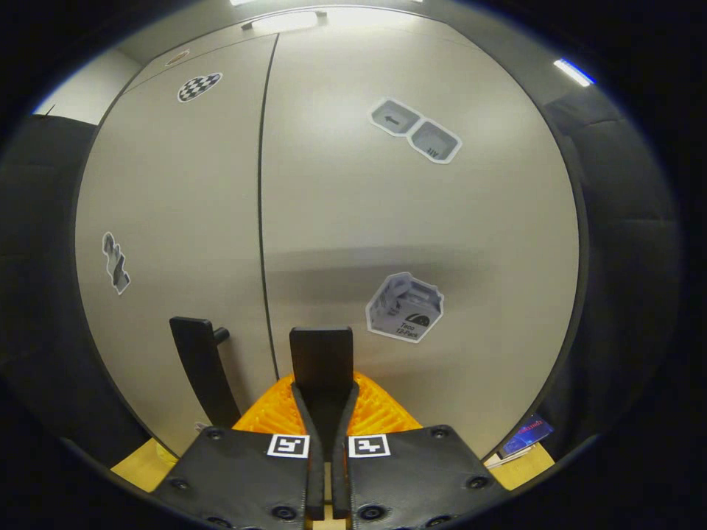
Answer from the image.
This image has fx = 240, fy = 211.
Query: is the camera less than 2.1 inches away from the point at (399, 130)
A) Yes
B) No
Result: B) No
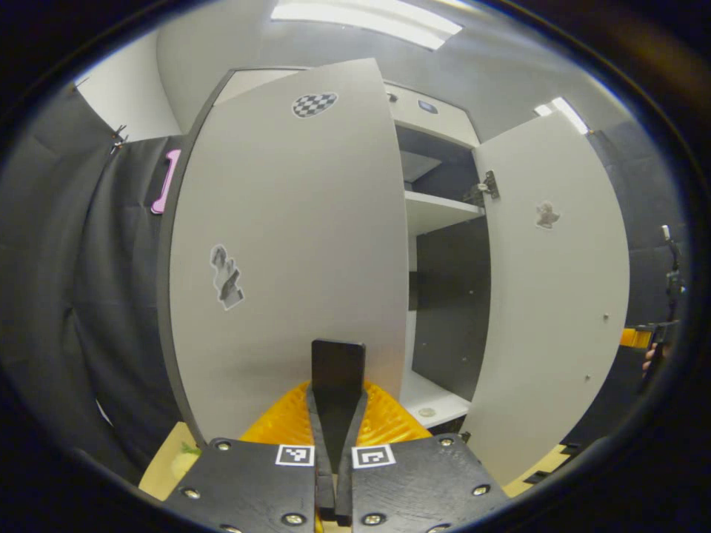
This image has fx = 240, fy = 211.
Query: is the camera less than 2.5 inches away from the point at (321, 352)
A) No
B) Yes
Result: A) No
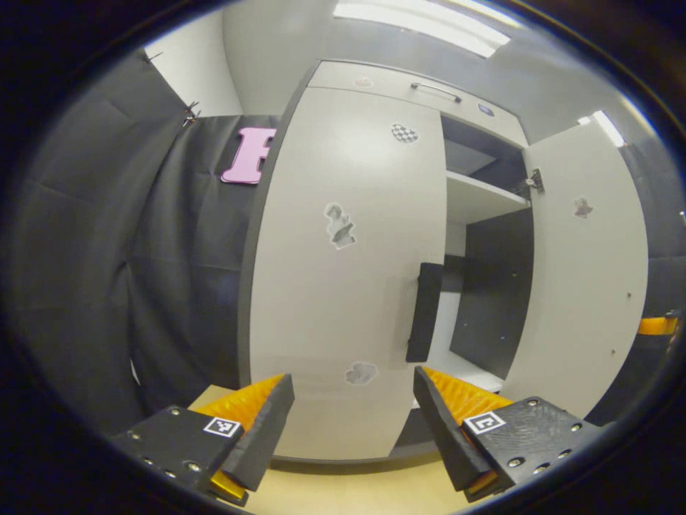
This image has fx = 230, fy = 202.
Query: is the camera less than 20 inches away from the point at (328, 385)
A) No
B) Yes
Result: B) Yes
